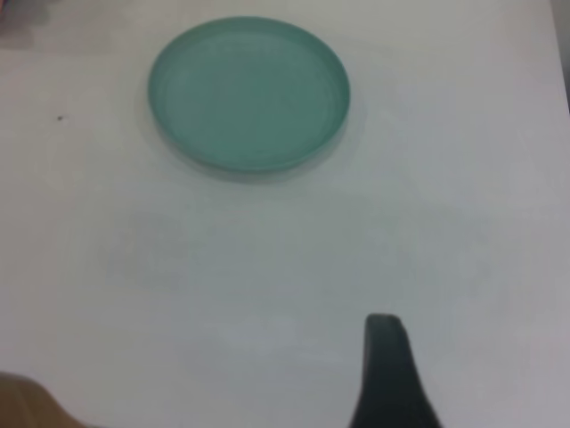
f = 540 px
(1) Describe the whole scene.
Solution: An empty green plate sits on a pale, mostly bare surface. Dark parts that look like a gripper show along the bottom of the photo, and a bit of something red is just visible at the top left corner.
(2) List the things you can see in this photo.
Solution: A plate, a pale tabletop, dark gripper parts
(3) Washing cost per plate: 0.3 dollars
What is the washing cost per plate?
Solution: 0.3 dollars
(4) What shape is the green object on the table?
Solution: Round
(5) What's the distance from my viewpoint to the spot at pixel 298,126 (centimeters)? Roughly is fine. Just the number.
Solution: 55
